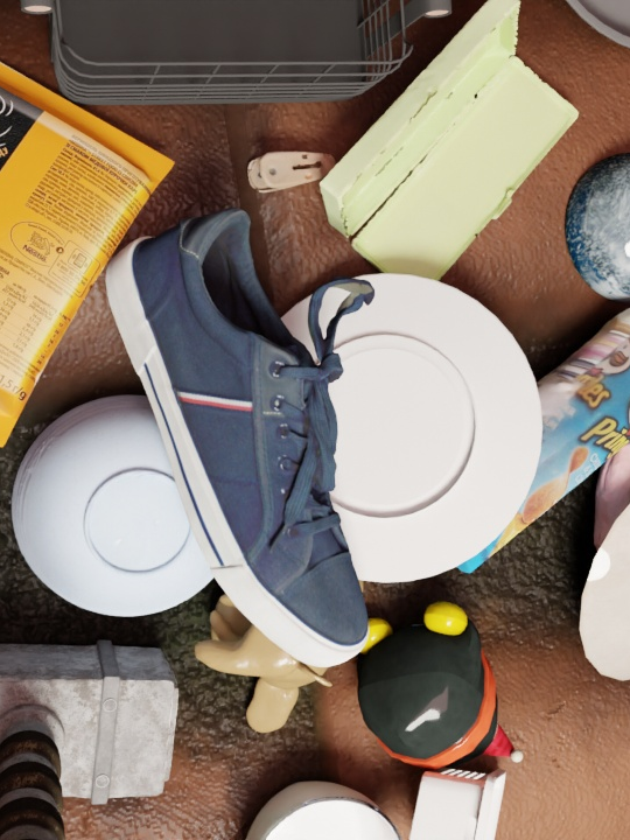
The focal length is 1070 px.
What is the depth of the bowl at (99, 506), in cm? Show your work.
Endpoints: (74, 407), (149, 615)
Physical size: about 14.1 cm
Apparent size = sqrt((149 - 74)^2 + (615 - 407)^2) = 221 px
Depth = focal length * physical size / apparent size = 1070 * 14.1 / 221 = 68.3 cm
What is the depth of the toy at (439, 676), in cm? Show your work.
Endpoints: (437, 601), (491, 757)
Physical size: about 11.7 cm
Apparent size = sqrt((491 - 437)^2 + (757 - 601)^2) = 165 px
Depth = focal length * physical size / apparent size = 1070 * 11.7 / 165 = 75.9 cm
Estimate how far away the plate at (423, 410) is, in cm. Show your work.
Endpoints: (411, 274), (411, 581)
Physical size: about 20.6 cm
Apparent size = 581 - 274 = 307 px
Depth = focal length * physical size / apparent size = 1070 * 20.6 / 307 = 71.8 cm
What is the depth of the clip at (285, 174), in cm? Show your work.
Endpoints: (247, 175), (334, 163)
Physical size: about 5.9 cm
Apparent size = sqrt((334 - 247)^2 + (175 - 163)^2) = 88 px
Depth = focal length * physical size / apparent size = 1070 * 5.9 / 88 = 71.7 cm
